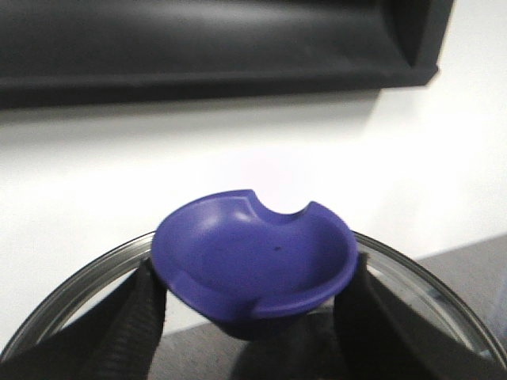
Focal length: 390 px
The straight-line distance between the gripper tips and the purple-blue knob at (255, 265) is 6 millimetres.
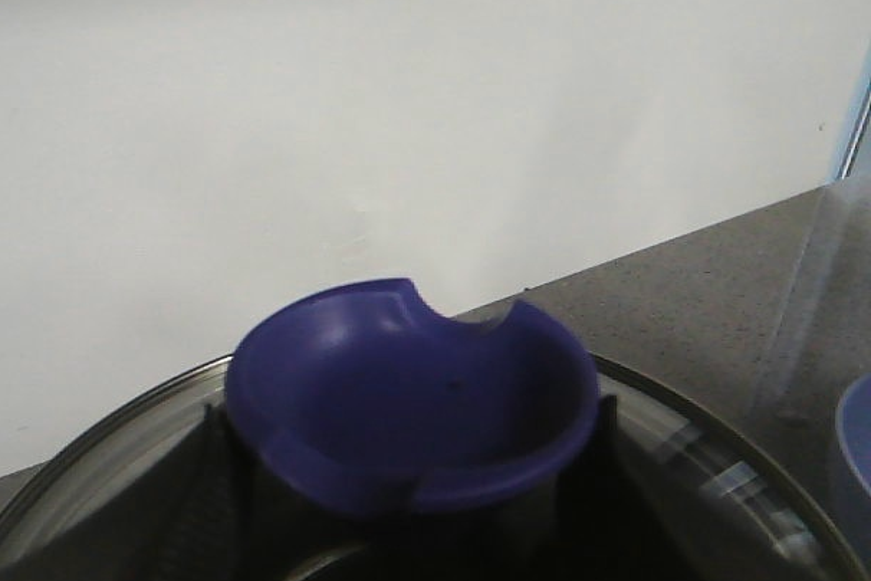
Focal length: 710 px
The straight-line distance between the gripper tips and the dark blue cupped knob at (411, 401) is 8 millimetres.
